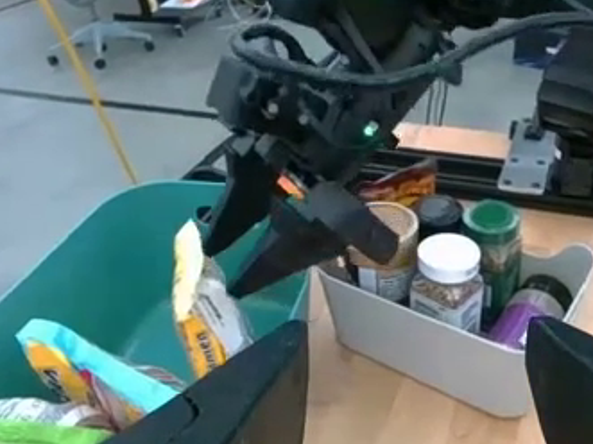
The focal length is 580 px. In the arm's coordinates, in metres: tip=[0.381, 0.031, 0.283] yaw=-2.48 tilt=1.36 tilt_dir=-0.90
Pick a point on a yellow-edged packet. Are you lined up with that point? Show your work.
Yellow-edged packet: at (197, 305)
Going straight down, the gripper lands: below the picture
Offset right in the picture: about -0.116 m
Offset up in the picture: about 0.197 m
Picture right, in the arm's axes = (cos(yaw), sin(yaw)) = (cos(-2.48), sin(-2.48)) = (-0.789, -0.614)
Picture up, in the arm's axes = (-sin(yaw), cos(yaw)) = (0.614, -0.789)
Move = offset right * picture right + offset up * picture up = -0.116 * (-0.789, -0.614) + 0.197 * (0.614, -0.789) = (0.212, -0.084) m
New position = tip + move = (0.381, 0.031) + (0.212, -0.084) = (0.593, -0.053) m
Length of the move = sqrt(0.212^2 + (-0.084)^2) = 0.228 m
Lined up (within 0.02 m)? 0.228 >= 0.02, so no
